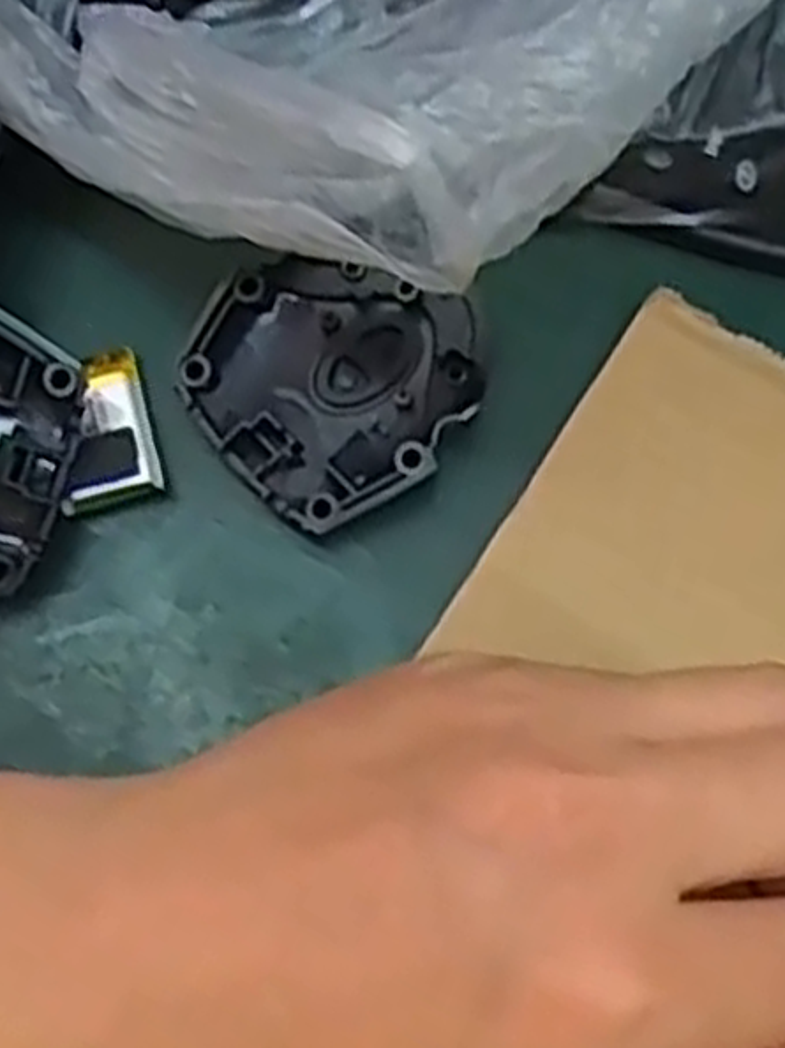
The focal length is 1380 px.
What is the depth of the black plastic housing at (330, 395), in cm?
27.8
